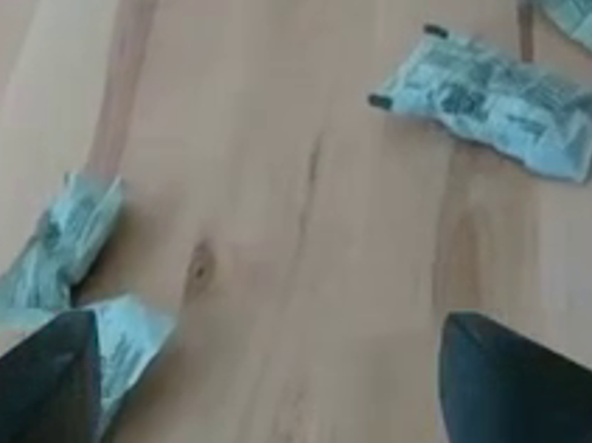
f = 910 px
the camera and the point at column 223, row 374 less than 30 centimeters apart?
Yes
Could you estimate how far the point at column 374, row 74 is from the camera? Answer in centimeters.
25.3 centimeters
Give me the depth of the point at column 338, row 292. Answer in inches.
8.7 inches
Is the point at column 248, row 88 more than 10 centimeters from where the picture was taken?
Yes
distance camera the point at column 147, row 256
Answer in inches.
9.7 inches
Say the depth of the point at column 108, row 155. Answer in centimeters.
27.3 centimeters
